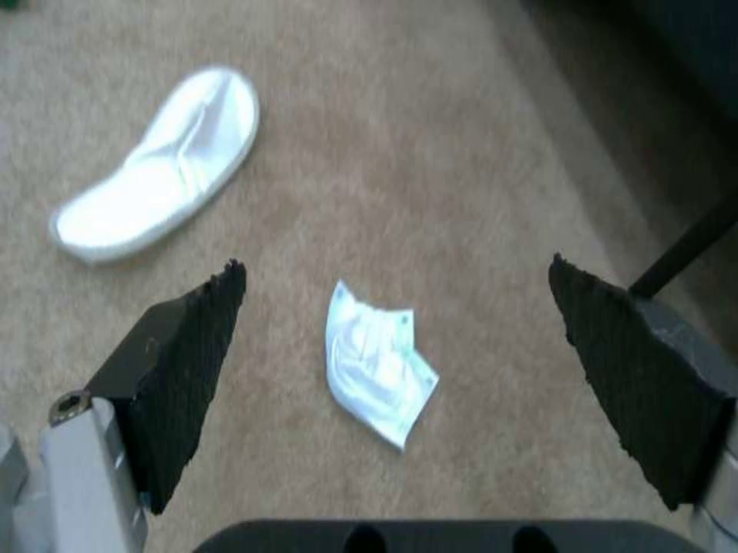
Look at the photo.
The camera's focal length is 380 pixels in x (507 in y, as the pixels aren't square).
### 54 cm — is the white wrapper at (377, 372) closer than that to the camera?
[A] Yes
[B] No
A

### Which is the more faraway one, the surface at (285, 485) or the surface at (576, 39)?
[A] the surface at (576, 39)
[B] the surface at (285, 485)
A

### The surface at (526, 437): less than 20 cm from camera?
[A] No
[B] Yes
A

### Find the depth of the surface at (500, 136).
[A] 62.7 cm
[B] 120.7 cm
A

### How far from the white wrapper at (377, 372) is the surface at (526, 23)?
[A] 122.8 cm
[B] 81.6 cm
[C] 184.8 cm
B

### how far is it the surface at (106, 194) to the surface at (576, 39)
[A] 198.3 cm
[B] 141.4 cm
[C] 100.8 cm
C

